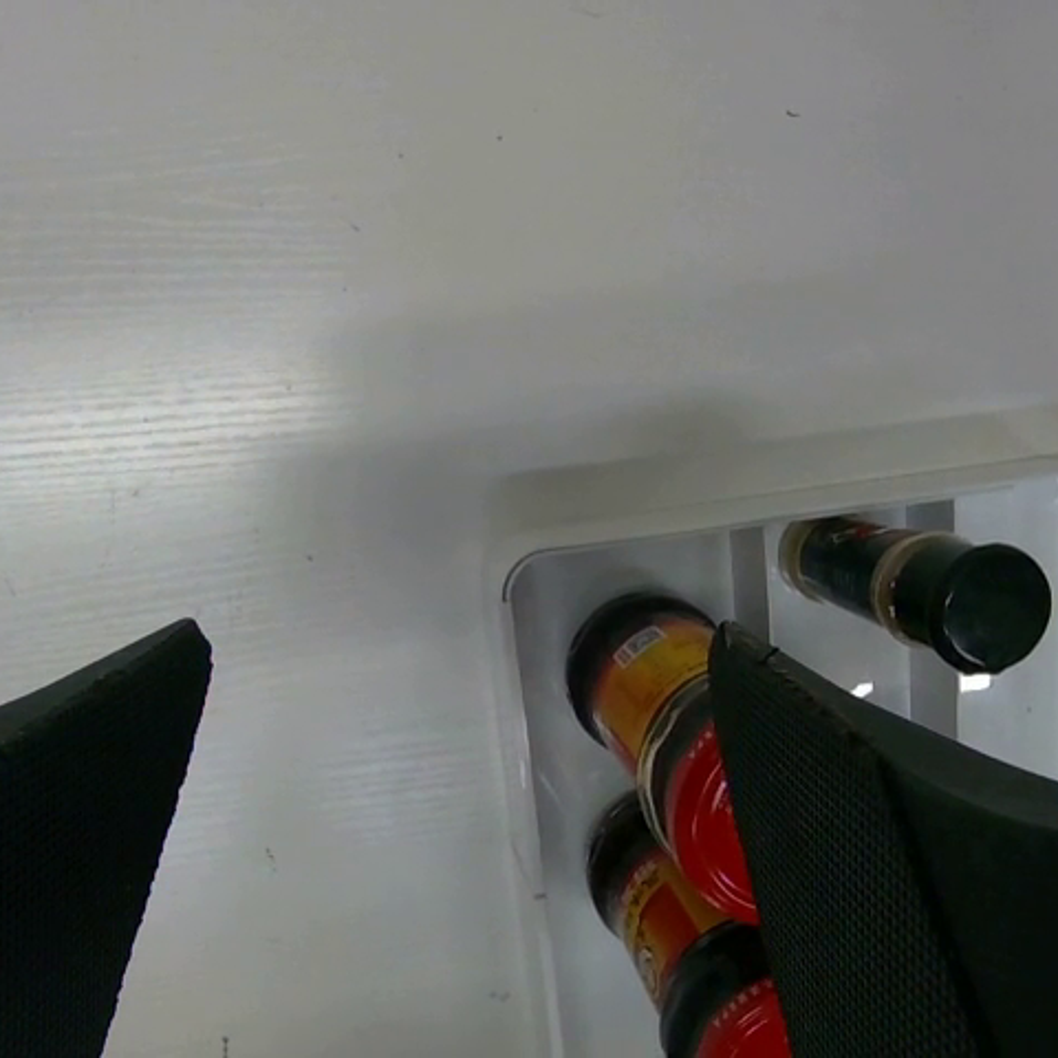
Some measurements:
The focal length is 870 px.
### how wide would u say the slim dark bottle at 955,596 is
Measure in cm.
Approx. 3.7cm.

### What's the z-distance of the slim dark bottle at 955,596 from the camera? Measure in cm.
Approx. 26.2cm.

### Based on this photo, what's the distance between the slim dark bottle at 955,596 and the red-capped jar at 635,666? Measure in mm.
Approx. 101mm.

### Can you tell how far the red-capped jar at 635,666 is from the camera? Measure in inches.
Approx. 11.6in.

